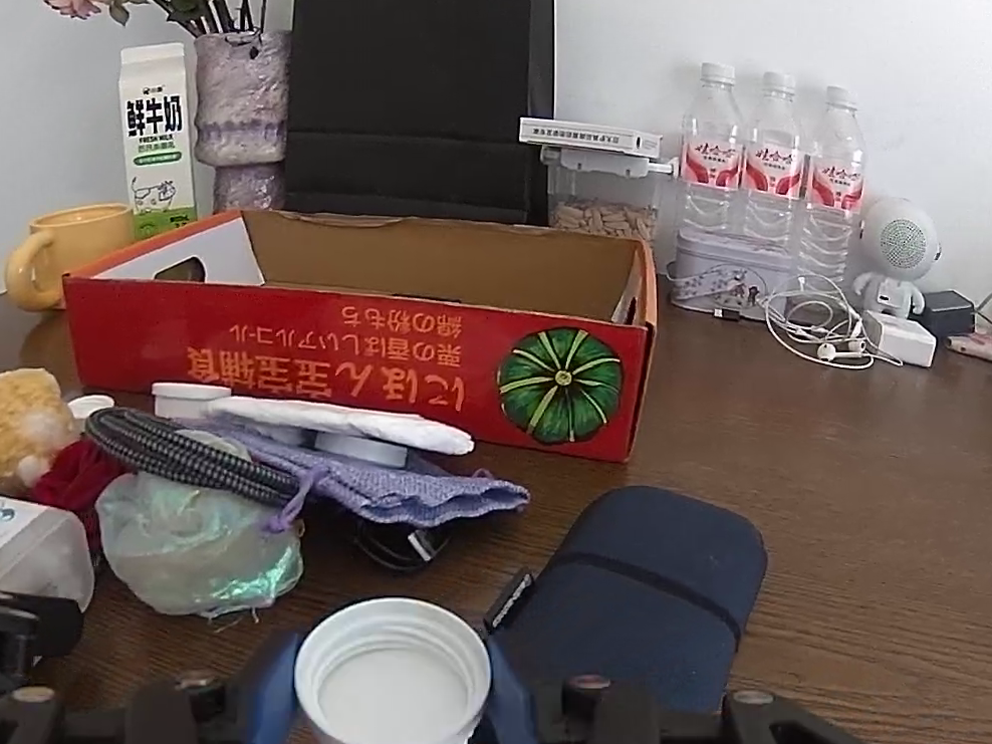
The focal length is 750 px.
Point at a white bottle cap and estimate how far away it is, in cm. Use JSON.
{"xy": [393, 687], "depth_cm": 12.0}
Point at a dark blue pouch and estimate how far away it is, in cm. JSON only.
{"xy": [654, 581], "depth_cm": 22.6}
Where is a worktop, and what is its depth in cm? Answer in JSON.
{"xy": [895, 551], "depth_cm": 28.7}
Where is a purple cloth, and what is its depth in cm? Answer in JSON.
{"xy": [393, 486], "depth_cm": 25.6}
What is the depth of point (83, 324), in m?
0.41
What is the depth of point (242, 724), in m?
0.10
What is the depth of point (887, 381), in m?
0.48
